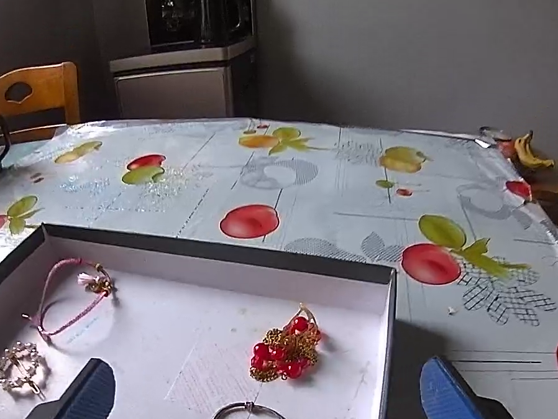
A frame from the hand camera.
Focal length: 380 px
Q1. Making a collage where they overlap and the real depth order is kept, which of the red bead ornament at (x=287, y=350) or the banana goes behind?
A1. the banana

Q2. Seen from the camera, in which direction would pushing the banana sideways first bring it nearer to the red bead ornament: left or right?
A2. left

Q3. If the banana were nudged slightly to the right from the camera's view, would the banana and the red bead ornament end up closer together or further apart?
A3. further apart

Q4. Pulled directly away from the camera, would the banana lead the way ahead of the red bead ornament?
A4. yes

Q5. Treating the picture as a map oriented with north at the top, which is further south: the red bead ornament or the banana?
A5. the red bead ornament

